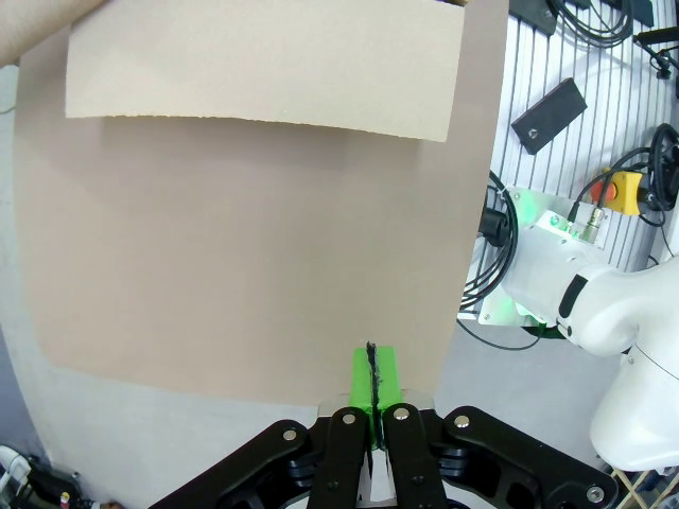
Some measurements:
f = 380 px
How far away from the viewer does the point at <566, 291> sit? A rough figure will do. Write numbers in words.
Forty-three centimetres
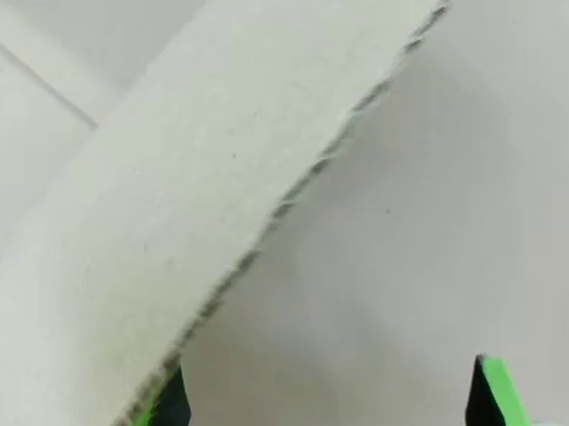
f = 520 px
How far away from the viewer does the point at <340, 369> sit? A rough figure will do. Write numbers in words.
Twenty-five centimetres
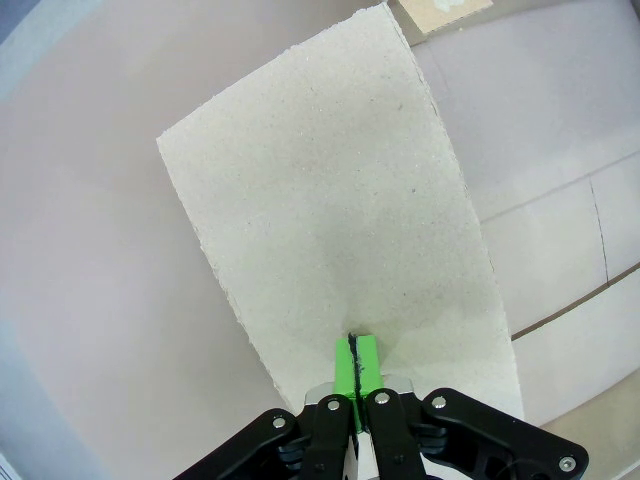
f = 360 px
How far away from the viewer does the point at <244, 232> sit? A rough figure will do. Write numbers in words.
Fifteen centimetres
